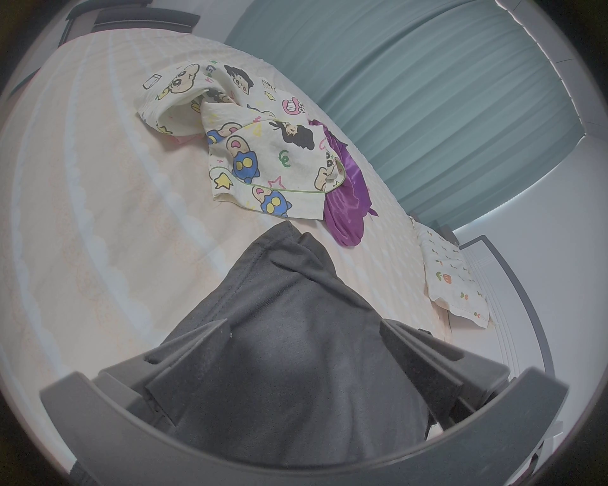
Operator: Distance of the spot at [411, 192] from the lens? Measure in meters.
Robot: about 1.22 meters
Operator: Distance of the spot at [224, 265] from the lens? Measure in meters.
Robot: about 0.13 meters
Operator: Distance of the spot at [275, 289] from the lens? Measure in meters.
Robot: about 0.15 meters
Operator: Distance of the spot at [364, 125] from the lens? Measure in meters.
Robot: about 1.11 meters
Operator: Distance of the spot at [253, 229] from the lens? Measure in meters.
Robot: about 0.17 meters
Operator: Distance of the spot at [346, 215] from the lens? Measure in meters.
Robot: about 0.25 meters
